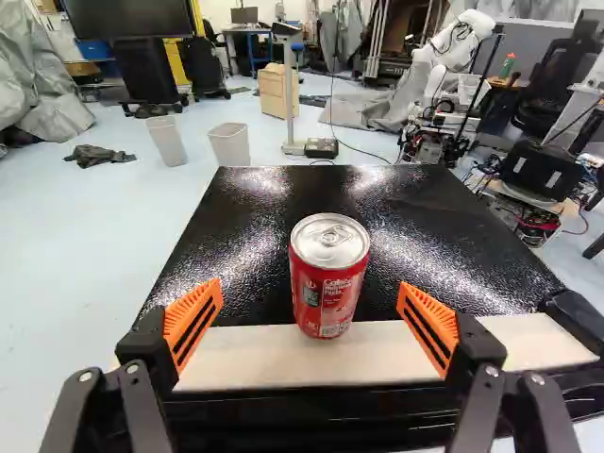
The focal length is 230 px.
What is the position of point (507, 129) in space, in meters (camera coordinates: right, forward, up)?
(2.035, 2.313, 1.114)

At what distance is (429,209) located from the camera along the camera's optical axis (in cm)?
36.1

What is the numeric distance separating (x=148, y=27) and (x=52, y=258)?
3.02m

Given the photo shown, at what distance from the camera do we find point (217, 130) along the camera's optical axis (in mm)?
1910

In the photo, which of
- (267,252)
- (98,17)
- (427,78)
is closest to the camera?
(267,252)

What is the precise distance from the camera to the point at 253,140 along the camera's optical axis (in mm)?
2744

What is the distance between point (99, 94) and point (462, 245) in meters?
6.48

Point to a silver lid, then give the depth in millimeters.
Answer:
(328,240), 160 millimeters

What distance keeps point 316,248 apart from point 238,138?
2003 mm

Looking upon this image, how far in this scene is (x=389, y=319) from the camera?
0.23 m

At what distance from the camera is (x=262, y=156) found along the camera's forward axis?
240.7 centimetres

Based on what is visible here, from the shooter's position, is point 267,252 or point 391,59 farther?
point 391,59

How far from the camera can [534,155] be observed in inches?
43.39

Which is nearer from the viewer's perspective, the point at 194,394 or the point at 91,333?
the point at 194,394

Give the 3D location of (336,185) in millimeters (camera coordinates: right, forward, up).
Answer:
(46, 417, 94)

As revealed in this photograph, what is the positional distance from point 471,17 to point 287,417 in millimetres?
2159

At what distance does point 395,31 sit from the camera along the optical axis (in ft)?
13.27

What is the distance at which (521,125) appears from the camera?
6.521 feet
